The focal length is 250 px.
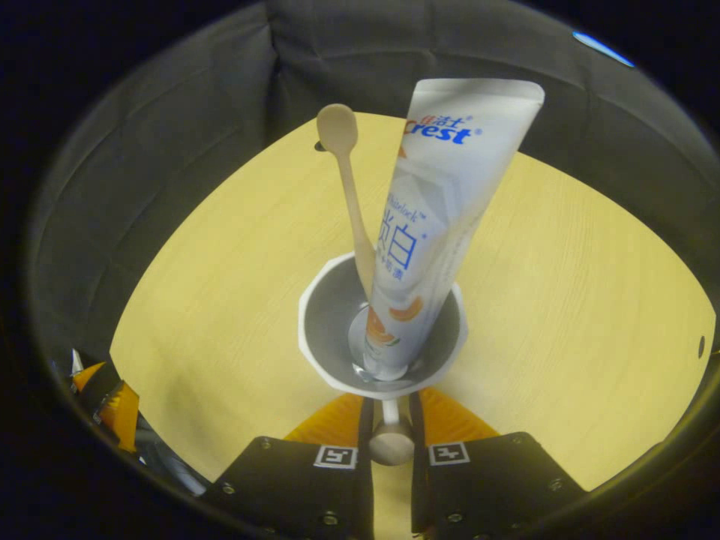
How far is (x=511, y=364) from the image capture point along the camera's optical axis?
0.522ft

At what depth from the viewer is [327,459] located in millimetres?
58

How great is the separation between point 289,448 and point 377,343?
6.5cm

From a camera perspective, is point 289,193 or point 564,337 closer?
point 564,337

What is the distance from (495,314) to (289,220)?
0.780 feet

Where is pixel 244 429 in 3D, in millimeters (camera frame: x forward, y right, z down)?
(166, -115, 164)

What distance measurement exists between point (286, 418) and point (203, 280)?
19.4cm

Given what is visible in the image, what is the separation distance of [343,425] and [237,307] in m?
0.18

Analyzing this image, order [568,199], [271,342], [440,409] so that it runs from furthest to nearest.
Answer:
[568,199]
[271,342]
[440,409]

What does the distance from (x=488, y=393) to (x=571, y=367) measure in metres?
0.09

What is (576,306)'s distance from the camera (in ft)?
0.56

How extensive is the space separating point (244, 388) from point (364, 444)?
16.6cm

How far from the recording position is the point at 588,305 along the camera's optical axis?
168 millimetres

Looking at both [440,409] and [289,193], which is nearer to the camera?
[440,409]

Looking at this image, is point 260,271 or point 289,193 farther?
point 289,193

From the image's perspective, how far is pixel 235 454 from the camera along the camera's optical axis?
15.1 centimetres

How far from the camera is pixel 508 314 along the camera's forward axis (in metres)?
0.18

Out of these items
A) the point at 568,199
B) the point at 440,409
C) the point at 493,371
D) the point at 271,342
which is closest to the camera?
the point at 440,409

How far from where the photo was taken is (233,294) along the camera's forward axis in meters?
0.23

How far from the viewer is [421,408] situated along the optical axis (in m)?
0.10

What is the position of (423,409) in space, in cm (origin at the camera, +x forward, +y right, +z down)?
(9.7, 2.9, 7.5)

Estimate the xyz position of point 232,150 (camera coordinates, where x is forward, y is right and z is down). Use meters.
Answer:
(0.607, -0.401, -0.428)

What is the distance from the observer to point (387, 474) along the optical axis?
12.3 centimetres
